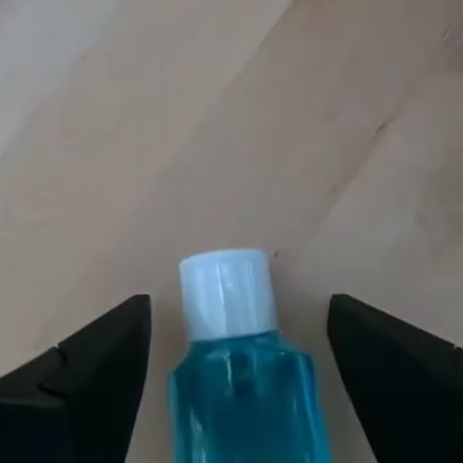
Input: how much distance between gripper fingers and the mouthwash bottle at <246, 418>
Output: The gap is 2.9cm.
